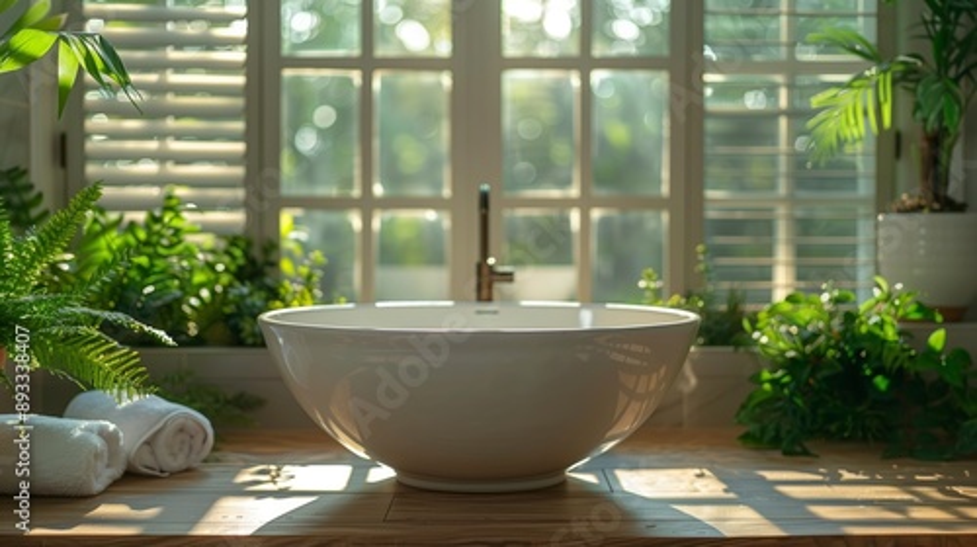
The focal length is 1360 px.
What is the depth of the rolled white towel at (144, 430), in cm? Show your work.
Edge pixels: (67, 404), (208, 456)
Real span ≈ 26.9 cm
Span in pixels = √((208 − 67)² + (456 − 404)²) = 150 px
Distance = focal length × real span ÷ span in pixels = 1360 × 26.9 ÷ 150 = 243.9 cm
